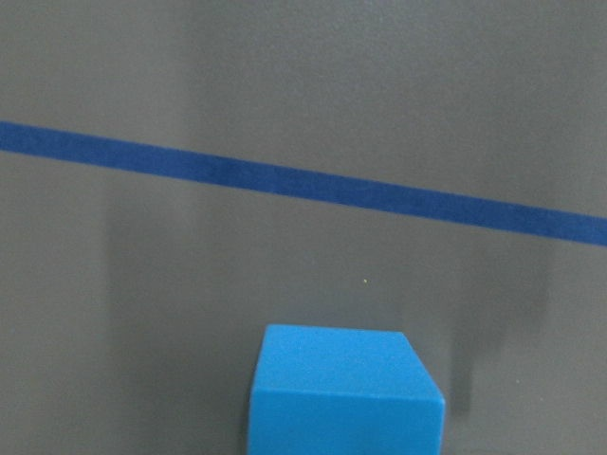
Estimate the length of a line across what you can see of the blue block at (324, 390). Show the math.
True span ≈ 4.8 cm
Endpoints: (252, 390), (438, 390)
Span in the image = 438 - 252 = 186 px
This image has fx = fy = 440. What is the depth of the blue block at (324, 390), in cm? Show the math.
Distance from the camera = focal length · true span / span in the image = 440 · 4.8 / 186 = 11.4 cm
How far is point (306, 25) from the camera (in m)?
0.148
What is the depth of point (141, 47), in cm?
14.8
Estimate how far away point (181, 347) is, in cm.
16.3
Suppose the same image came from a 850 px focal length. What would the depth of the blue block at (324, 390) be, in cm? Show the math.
Distance from the camera = focal length · true span / span in the image = 850 · 4.8 / 186 = 21.9 cm
